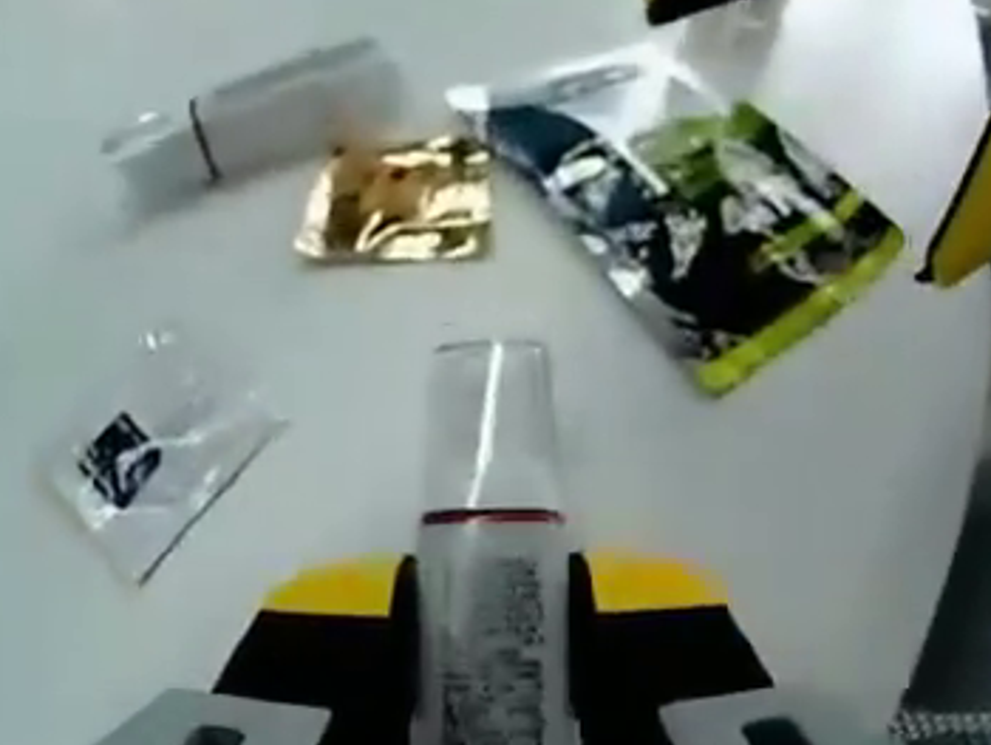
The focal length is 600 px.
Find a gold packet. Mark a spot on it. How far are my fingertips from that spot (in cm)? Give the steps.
Where the fingertips would meet: at (459, 531), depth ≈ 12.4 cm
Gold packet: at (406, 202), depth ≈ 20.3 cm
Forward = object depth - fingertip depth = 20.3 - 12.4 = 7.9 cm
Right of the fingertips ≈ -1.9 cm
Down from the fingertips ≈ -8.4 cm
Distance = √(forward² + right² + down²) = √(7.9² + (-1.9)² + (-8.4)²) = 11.7 cm
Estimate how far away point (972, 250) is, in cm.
6.9
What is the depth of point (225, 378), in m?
0.161
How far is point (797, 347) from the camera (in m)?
0.165
